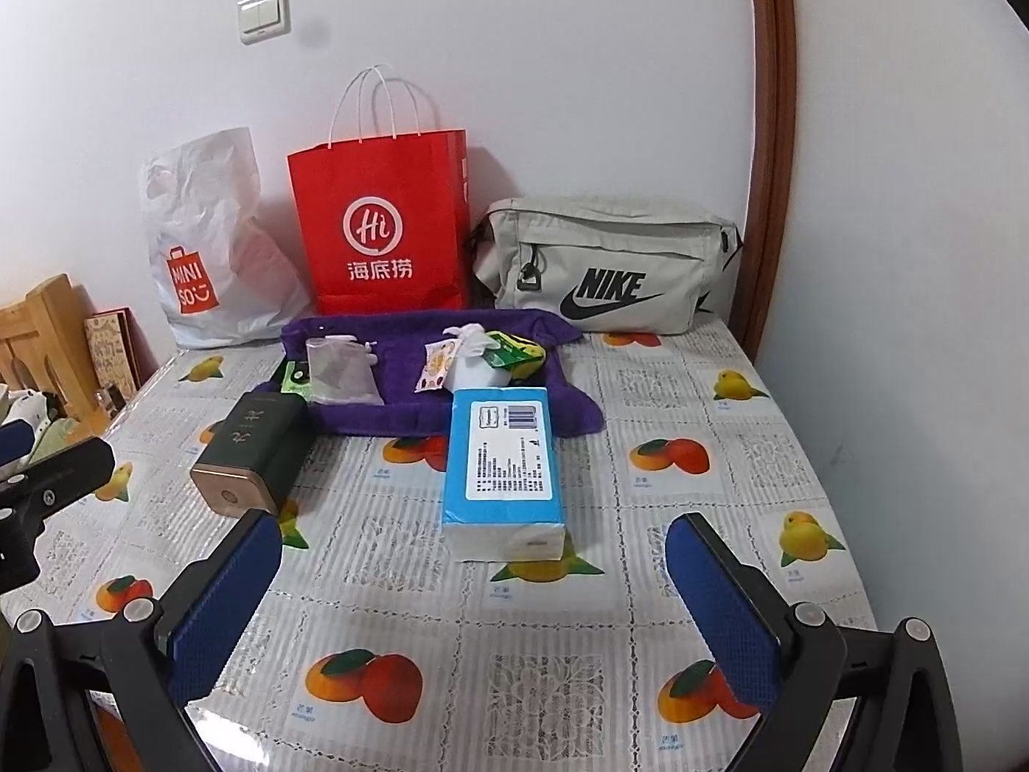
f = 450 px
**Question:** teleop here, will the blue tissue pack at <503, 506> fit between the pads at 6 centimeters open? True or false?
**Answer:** False

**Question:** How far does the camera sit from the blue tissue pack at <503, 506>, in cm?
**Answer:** 32 centimeters

